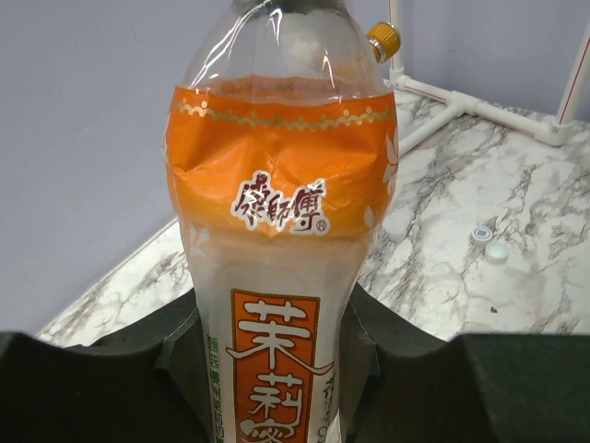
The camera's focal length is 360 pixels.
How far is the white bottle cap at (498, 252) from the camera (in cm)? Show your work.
Physical size: about 3.2 cm
Edge pixels: (485, 252), (508, 252)
Size in the image = 508 - 485 = 23 px
Depth = focal length * physical size / size in the image = 360 * 3.2 / 23 = 50.1 cm
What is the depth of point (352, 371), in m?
0.070
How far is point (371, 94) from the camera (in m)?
0.081
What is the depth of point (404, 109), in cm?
82.5
